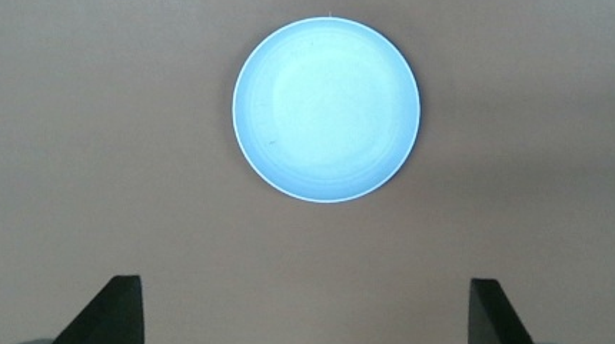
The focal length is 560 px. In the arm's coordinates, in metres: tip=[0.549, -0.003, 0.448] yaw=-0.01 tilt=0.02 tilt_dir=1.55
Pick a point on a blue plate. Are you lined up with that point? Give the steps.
Blue plate: at (325, 109)
Where the gripper would land: (332, 128)
Error right in the image ≈ -0.007 m
Error up in the image ≈ 0.022 m
Image right, in the arm's axes = (cos(yaw), sin(yaw)) = (cos(-0.01), sin(-0.01)) = (1.000, -0.010)
Image up, in the arm's axes = (-sin(yaw), cos(yaw)) = (0.010, 1.000)
Move = error right · image right + error up · image up = -0.007 · (1.000, -0.010) + 0.022 · (0.010, 1.000) = (-0.007, 0.022) m
New position = tip + move = (0.549, -0.003) + (-0.007, 0.022) = (0.542, 0.019) m
Distance to move = √((-0.007)² + 0.022²) = 0.023 m
Lined up (within 0.02 m)? 0.023 ≥ 0.02, so no
